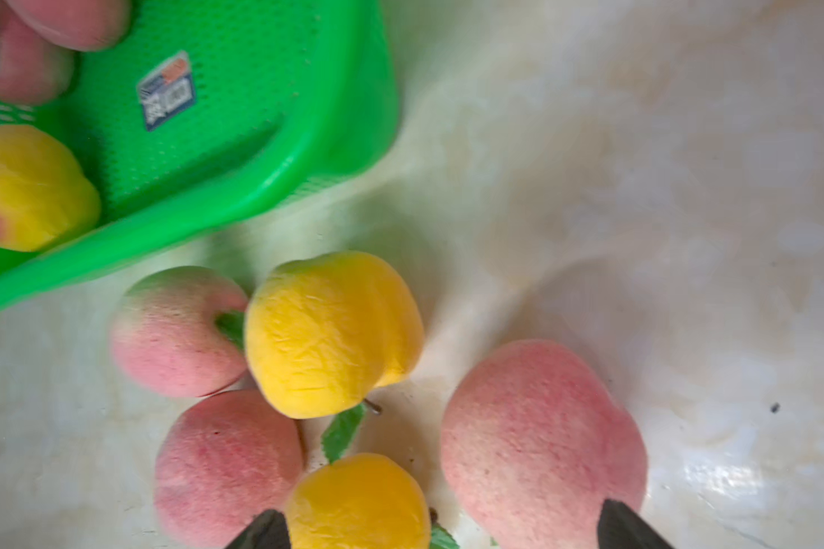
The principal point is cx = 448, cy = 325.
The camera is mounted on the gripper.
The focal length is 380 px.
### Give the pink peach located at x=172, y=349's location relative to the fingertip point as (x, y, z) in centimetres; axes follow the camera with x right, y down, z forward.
[-14.3, -3.3, 10.5]

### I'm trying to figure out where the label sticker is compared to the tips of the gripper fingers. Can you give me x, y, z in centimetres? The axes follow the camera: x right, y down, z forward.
[-19.8, -19.9, 17.3]

